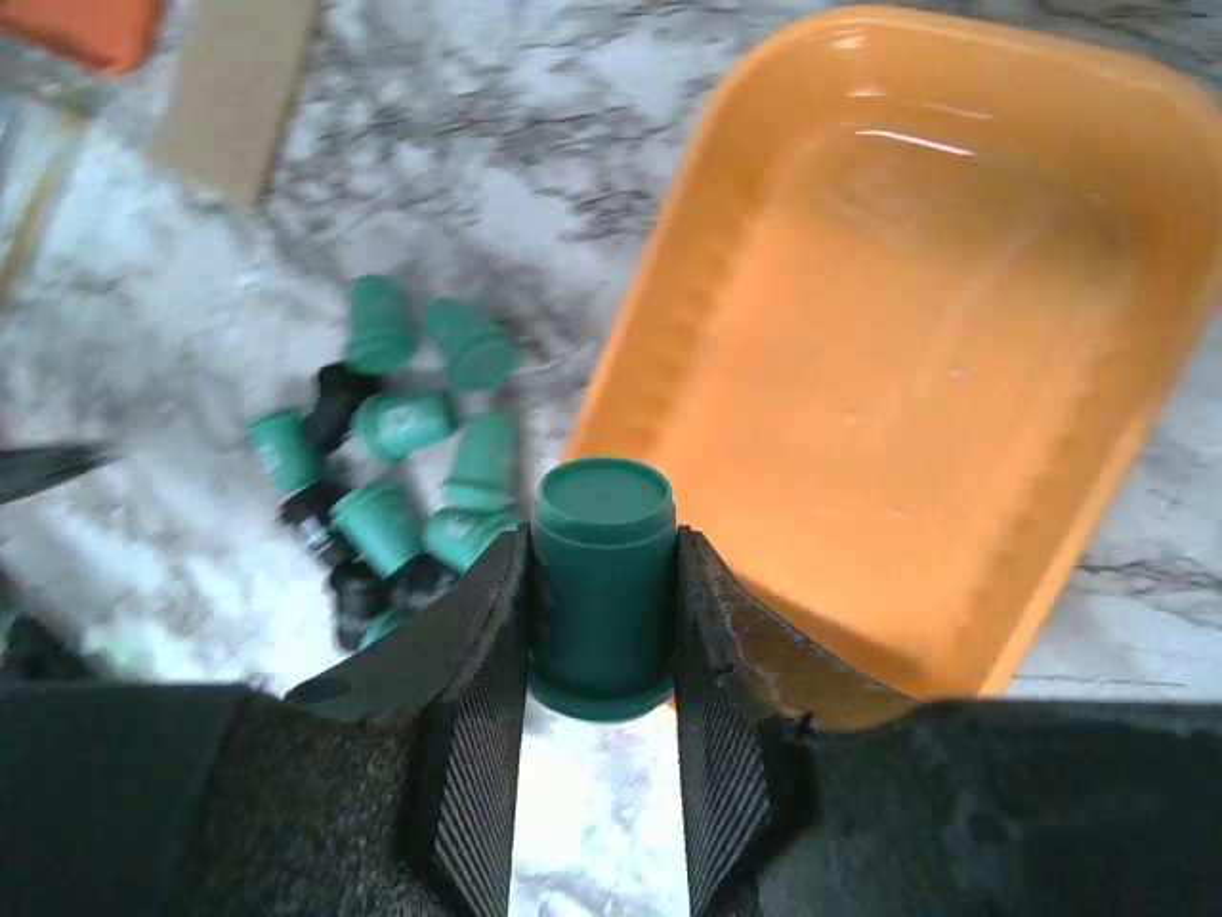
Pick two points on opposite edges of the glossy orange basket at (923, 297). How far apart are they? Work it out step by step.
Real span ≈ 16.3 cm
Edge pixels: (672, 189), (1142, 437)
Span in the image = √((1142 − 672)² + (437 − 189)²) = 531 px
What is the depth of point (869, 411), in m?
0.294
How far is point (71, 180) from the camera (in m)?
0.515
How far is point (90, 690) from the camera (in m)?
0.034
